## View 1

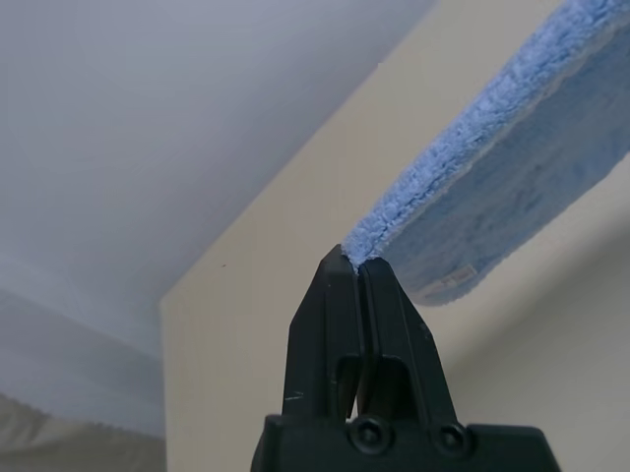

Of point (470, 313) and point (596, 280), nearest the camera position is point (596, 280).
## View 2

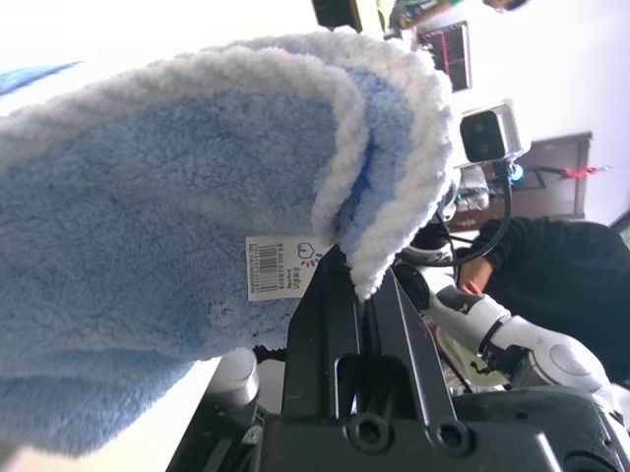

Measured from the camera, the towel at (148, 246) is 11.9 cm away.
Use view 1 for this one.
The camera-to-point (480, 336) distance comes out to 34.7 cm.
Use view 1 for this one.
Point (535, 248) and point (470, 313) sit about 8.3 cm from each other.
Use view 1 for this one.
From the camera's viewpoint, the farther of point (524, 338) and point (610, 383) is point (524, 338).
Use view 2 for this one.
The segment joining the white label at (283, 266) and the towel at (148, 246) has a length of 4.3 cm.
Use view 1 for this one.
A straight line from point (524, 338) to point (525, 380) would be 3.4 cm long.
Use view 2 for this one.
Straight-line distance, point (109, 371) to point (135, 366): 1.0 cm.
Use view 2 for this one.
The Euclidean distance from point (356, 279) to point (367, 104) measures 4.3 cm.
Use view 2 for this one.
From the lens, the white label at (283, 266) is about 12.9 cm away.
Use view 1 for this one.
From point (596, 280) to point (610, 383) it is 8.1 cm.
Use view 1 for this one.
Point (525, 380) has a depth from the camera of 30.8 cm.
